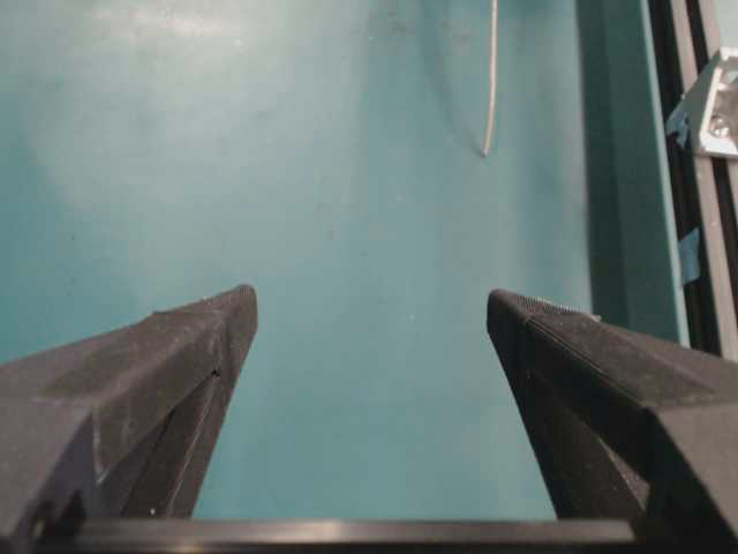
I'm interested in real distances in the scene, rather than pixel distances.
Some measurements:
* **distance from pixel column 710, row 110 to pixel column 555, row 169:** 6 cm
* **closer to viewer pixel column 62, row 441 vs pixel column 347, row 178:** pixel column 62, row 441
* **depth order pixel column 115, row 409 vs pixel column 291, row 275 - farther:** pixel column 291, row 275
